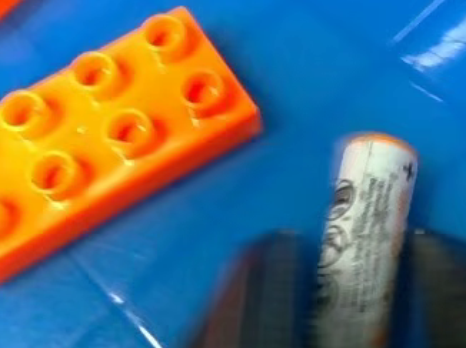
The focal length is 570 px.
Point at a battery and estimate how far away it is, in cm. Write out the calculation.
Position in the image: (362, 254)
Edges: (318, 268), (394, 281)
Size in pixels = sqrt((394 - 318)**2 + (281 - 268)**2) = 77 px
True size ~ 1.3 cm
Depth = focal length * true size / size in pixels = 570 * 1.3 / 77 = 9.6 cm
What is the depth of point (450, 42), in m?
0.121
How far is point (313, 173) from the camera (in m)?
0.112
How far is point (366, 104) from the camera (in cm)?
11.7
